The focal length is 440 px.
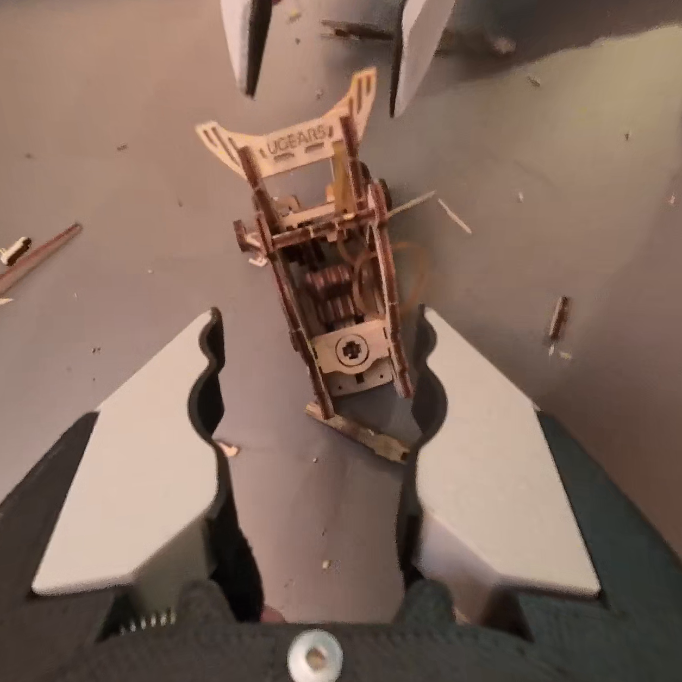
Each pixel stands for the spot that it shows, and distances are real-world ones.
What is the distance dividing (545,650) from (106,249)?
22.3 centimetres

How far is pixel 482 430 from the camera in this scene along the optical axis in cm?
8.6

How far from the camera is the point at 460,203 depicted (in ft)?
0.669

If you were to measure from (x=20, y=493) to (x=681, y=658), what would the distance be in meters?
0.097

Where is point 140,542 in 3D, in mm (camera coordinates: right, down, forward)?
(-30, 30, 63)

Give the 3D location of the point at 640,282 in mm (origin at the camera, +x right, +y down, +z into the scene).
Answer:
(125, -24, 192)

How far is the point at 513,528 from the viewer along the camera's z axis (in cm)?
6.8

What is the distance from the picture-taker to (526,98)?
0.215m

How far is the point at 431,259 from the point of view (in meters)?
0.198

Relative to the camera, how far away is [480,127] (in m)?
0.212

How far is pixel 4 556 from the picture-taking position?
6.0 centimetres

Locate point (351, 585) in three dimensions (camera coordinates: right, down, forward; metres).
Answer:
(0.004, 0.096, 0.168)

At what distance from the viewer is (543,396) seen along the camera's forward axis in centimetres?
18.2

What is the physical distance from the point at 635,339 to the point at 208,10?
26.5 cm

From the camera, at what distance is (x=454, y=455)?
0.264ft
